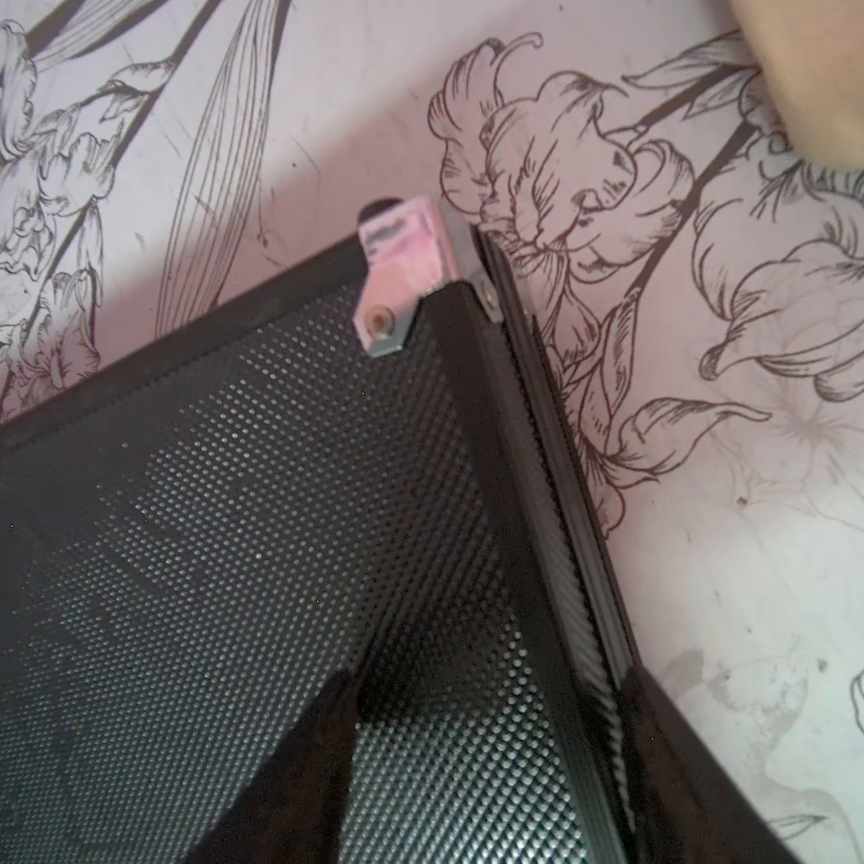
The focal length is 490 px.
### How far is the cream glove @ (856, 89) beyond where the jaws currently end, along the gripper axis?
2.3 in.

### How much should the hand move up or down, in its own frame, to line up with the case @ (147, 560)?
Up: 0.4 in.

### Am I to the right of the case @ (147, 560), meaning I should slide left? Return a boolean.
True

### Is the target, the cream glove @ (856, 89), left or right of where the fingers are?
Right.

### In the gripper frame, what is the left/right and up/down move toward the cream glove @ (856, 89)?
Right: 3.0 in and up: 4.0 in.

